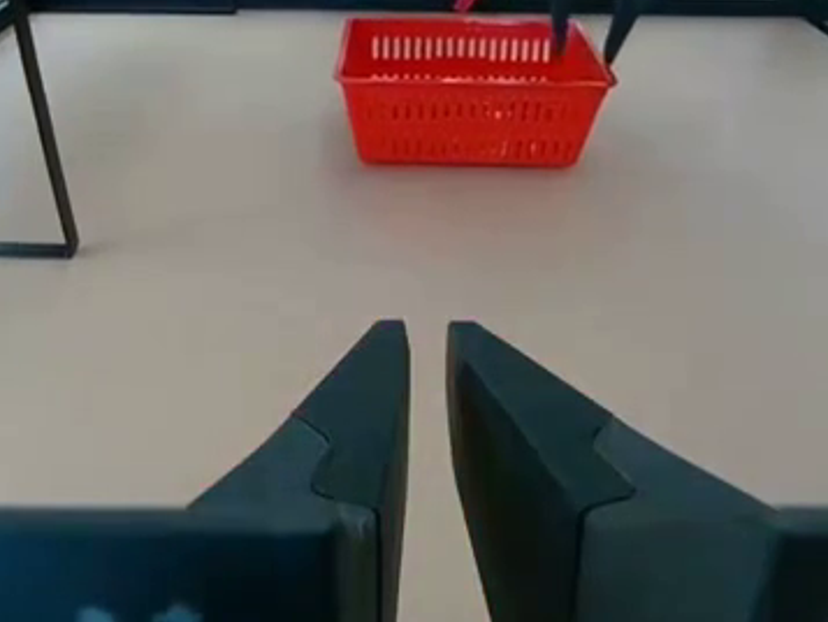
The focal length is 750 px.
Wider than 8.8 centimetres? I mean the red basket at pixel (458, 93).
Yes.
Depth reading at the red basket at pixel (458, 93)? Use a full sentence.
The red basket at pixel (458, 93) has a depth from the camera of 43.6 centimetres.
